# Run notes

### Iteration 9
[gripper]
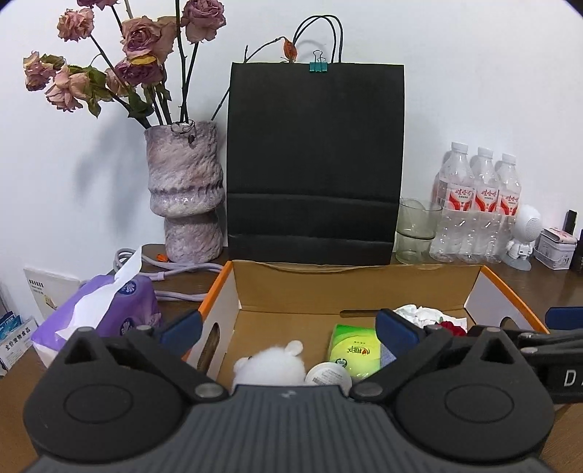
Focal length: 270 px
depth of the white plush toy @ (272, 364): 202 millimeters
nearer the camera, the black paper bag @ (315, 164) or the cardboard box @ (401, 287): The cardboard box

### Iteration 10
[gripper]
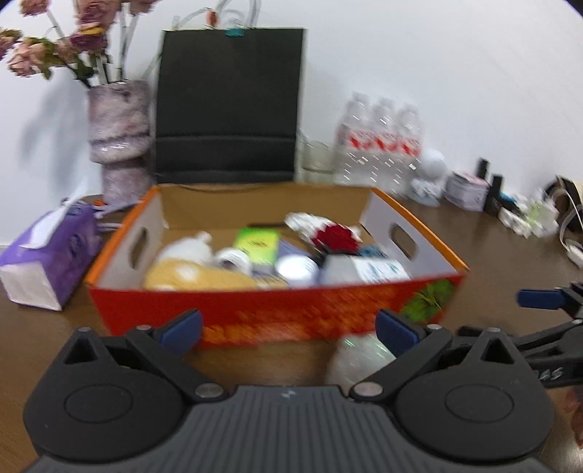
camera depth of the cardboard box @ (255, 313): 192 millimeters
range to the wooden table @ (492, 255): 404 millimeters
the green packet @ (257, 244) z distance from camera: 322 millimeters
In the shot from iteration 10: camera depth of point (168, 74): 364 millimeters
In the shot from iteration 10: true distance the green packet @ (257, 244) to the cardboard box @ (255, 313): 139 millimeters
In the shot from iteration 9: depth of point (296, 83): 342 millimeters
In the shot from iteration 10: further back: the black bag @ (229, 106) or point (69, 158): Point (69, 158)
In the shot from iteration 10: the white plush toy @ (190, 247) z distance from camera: 263 millimeters
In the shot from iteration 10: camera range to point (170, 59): 352 millimeters
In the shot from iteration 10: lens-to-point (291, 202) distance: 400 millimeters
